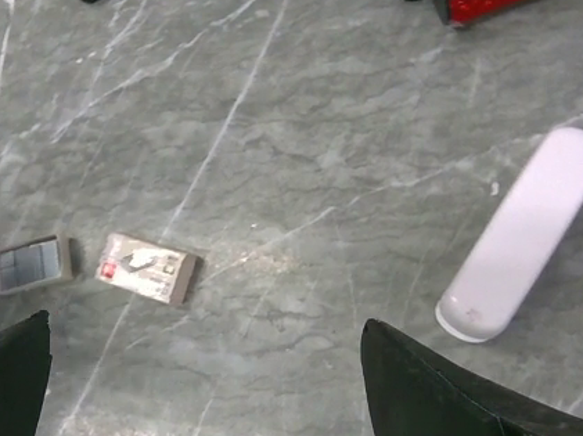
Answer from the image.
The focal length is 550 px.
Q: The gripper needs to line up with the white oblong stapler; what side-to-side move does that take in meters?
A: About 0.130 m to the right.
Q: Tell me which way, left or right, the TCP should go for the small tan-and-white box at pixel [150, 270].
A: Left, no doubt.
Q: What forward advance puts the fingertips level with the small tan-and-white box at pixel [150, 270] in meters?
A: Close to 0.121 m.
Q: From the fingertips, how far forward (along the gripper axis) is the white oblong stapler in meters?
A: 0.075 m.
